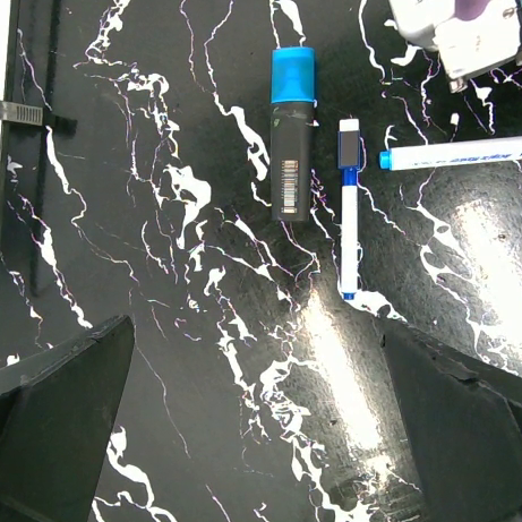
1. Is the blue-capped marker located at (x=293, y=63) within a radius of 0.4 m around the gripper fingertips? Answer yes or no.
Yes
2. Is the smaller blue-and-white marker located at (x=349, y=140) within a radius of 0.066 m around the gripper fingertips? Answer yes or no.
No
